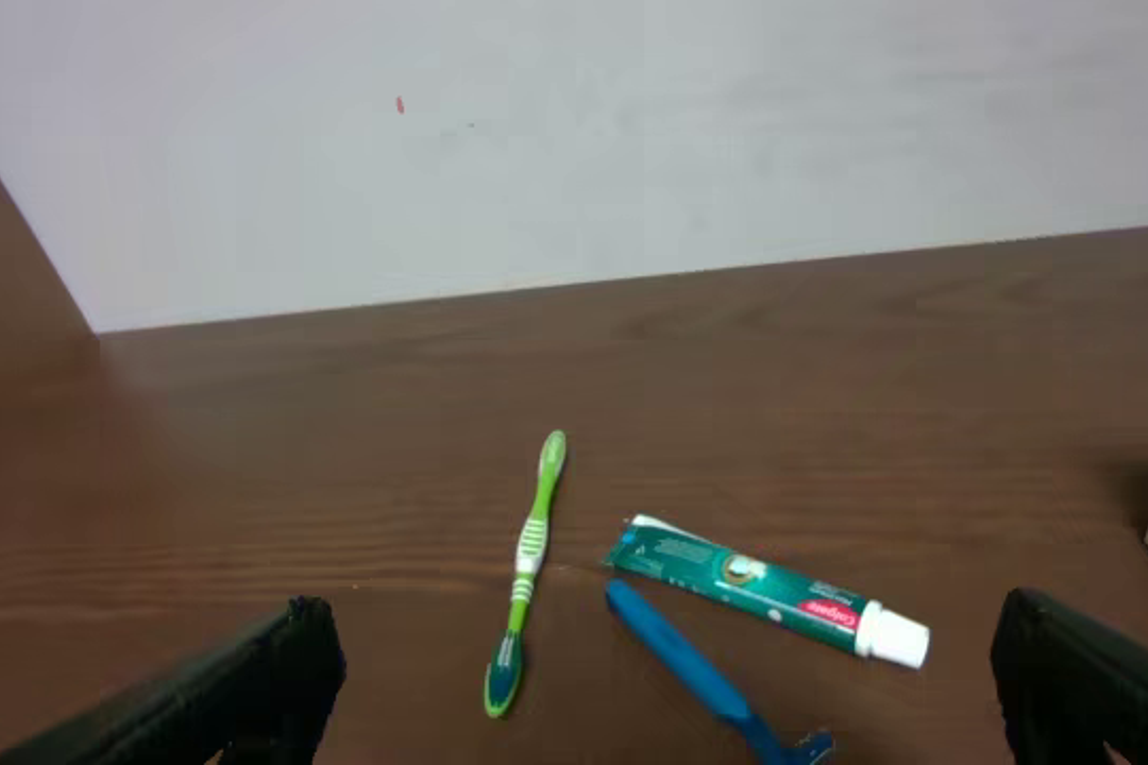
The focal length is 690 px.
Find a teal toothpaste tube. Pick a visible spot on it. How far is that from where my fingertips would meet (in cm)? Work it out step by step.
Where the fingertips would meet: at (642, 627), depth ≈ 9.5 cm
Teal toothpaste tube: at (660, 551), depth ≈ 31.6 cm
Forward = object depth - fingertip depth = 31.6 - 9.5 = 22.1 cm
Right of the fingertips ≈ 0.6 cm
Down from the fingertips ≈ 4.3 cm
Distance = sqrt(forward^2 + right^2 + down^2) = sqrt(22.1^2 + 0.6^2 + 4.3^2) = 22.5 cm
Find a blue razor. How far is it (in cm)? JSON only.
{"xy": [647, 623], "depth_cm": 28.0}
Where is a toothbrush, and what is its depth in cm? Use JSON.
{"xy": [504, 668], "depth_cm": 27.4}
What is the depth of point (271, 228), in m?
0.585
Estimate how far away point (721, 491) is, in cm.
36.4
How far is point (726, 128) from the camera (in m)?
0.542
